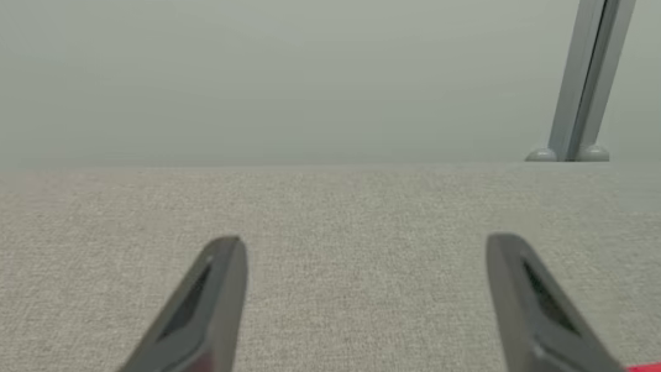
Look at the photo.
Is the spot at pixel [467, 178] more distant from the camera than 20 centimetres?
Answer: yes
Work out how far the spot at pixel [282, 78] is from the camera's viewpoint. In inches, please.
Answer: 27.5 inches
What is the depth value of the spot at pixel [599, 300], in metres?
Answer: 0.288 metres
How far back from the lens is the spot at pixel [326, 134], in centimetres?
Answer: 73.4 centimetres
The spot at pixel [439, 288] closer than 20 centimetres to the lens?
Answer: no
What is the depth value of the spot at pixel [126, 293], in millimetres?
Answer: 305 millimetres
